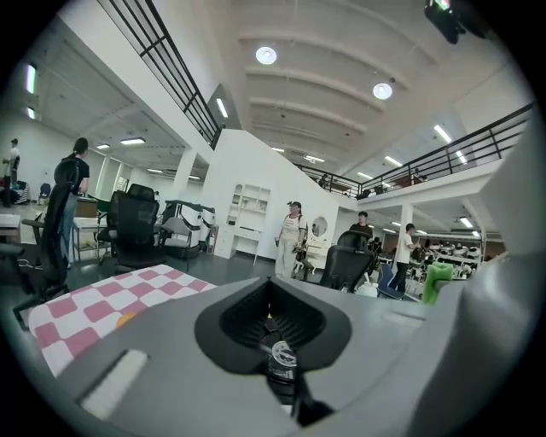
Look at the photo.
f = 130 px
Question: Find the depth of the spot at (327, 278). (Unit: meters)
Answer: about 1.04 m

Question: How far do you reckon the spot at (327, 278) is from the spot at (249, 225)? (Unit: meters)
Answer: about 2.55 m

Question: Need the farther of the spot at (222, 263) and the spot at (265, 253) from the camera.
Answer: the spot at (265, 253)

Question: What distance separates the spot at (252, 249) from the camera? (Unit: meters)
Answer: about 3.45 m

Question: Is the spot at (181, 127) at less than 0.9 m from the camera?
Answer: no

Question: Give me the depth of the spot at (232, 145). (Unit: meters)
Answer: about 3.46 m

